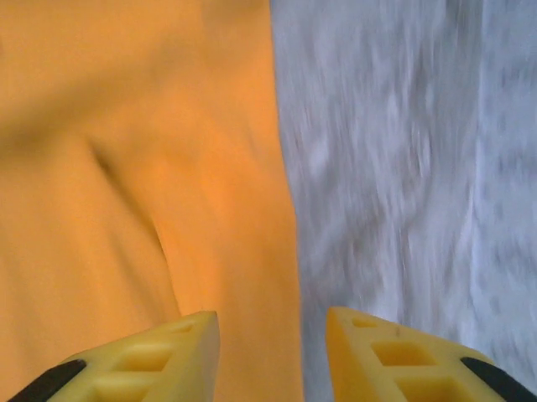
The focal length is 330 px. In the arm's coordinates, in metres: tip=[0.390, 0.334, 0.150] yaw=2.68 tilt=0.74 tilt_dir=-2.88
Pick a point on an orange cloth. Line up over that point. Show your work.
Orange cloth: at (146, 208)
Where the gripper would land: (155, 267)
Offset right in the picture ~ -0.006 m
Offset up in the picture ~ 0.035 m
Picture right, in the arm's axes = (cos(yaw), sin(yaw)) = (cos(2.68), sin(2.68)) = (-0.895, 0.445)
Picture up, in the arm's axes = (-sin(yaw), cos(yaw)) = (-0.445, -0.895)
Move = offset right * picture right + offset up * picture up = -0.006 * (-0.895, 0.445) + 0.035 * (-0.445, -0.895) = (-0.010, -0.034) m
Target = tip + move = (0.390, 0.334) + (-0.010, -0.034) = (0.380, 0.300) m
Distance to move = sqrt((-0.010)**2 + (-0.034)**2) = 0.035 m
Lined up to begin with (within 0.02 m)? 0.035 >= 0.02, so no
